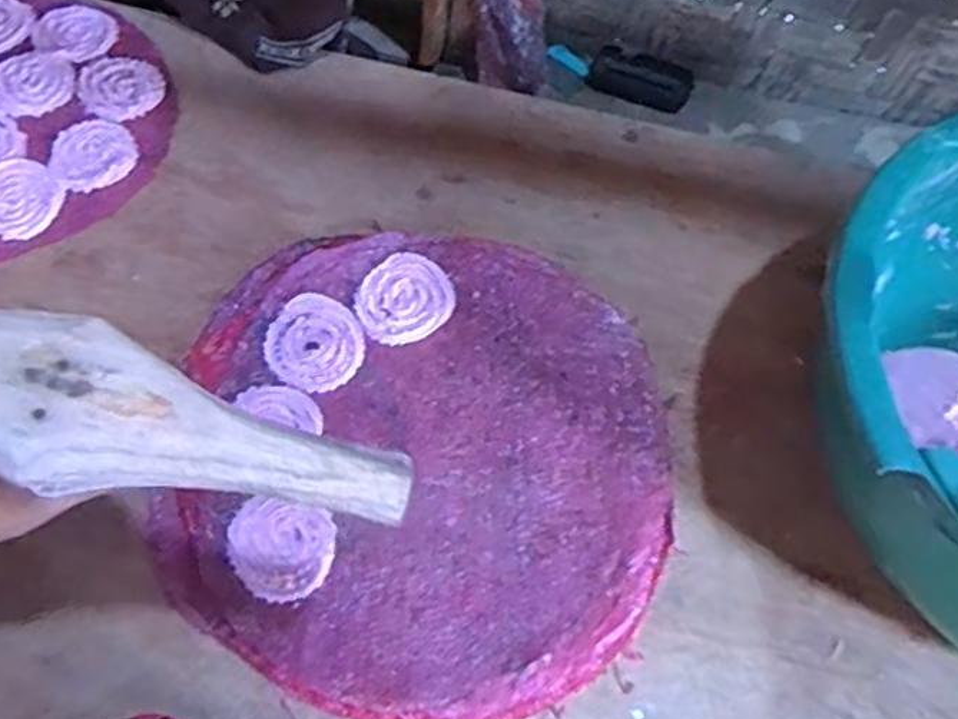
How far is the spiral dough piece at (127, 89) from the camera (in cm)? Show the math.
Opposite edges: (77, 89), (166, 89)
Physical span ≈ 8.4 cm
Span in pixels = 166 − 77 = 89 px
Focal length ≈ 840 px
Depth = focal length × physical span / span in pixels = 840 × 8.4 / 89 = 79.3 cm
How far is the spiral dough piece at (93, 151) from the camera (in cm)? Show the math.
Opposite edges: (49, 156), (139, 156)
Physical span ≈ 8.0 cm
Span in pixels = 139 − 49 = 90 px
Depth = focal length × physical span / span in pixels = 840 × 8.0 / 90 = 74.7 cm
